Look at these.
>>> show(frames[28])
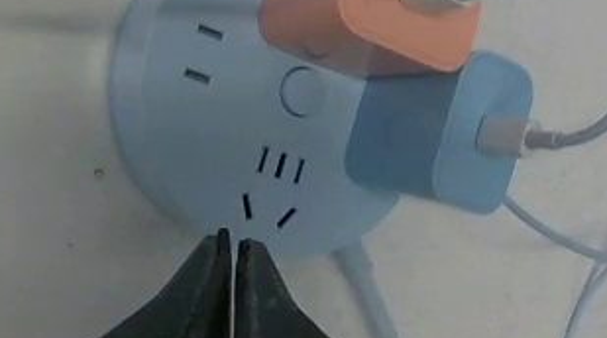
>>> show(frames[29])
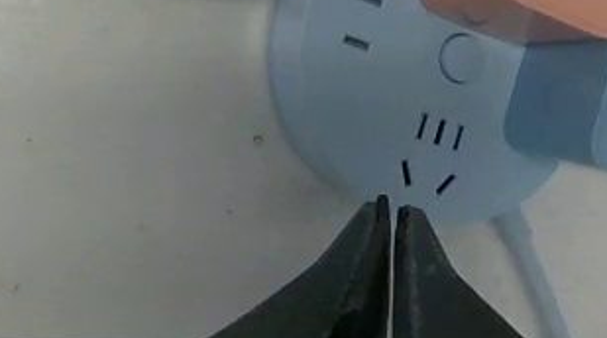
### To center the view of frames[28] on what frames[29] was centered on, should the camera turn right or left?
left

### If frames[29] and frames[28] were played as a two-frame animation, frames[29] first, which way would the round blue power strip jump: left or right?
left

